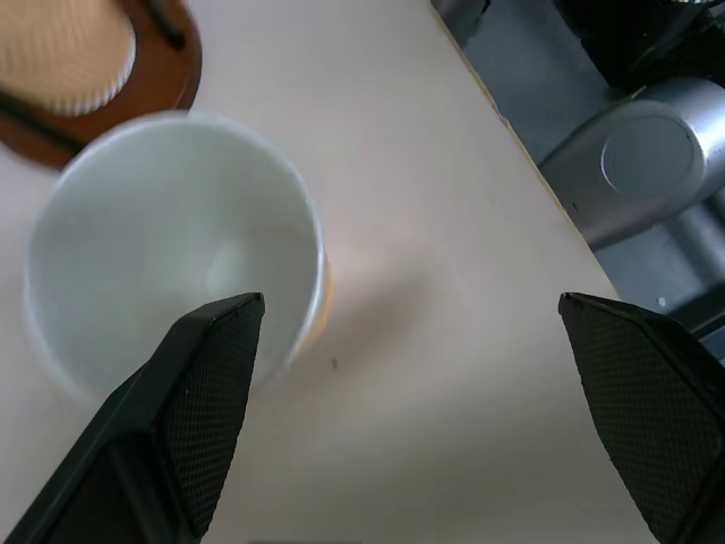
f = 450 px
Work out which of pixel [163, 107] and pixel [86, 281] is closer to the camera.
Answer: pixel [86, 281]
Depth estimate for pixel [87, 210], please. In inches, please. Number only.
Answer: 4.6
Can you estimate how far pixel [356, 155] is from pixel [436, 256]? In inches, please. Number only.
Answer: 2.2
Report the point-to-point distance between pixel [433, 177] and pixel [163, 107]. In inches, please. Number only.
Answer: 4.9
